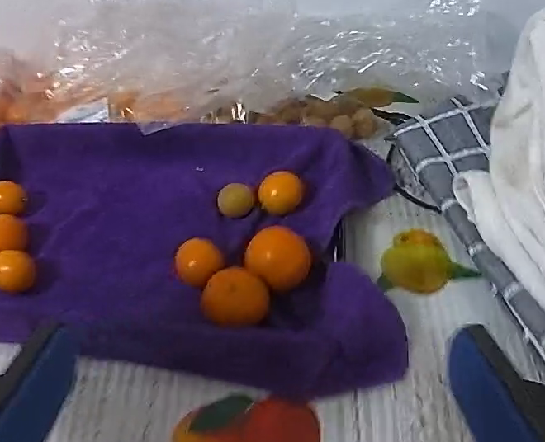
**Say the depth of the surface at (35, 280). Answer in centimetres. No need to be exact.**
35 cm from the camera.

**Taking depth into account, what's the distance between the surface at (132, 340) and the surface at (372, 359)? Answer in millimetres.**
Somewhere around 142 mm.

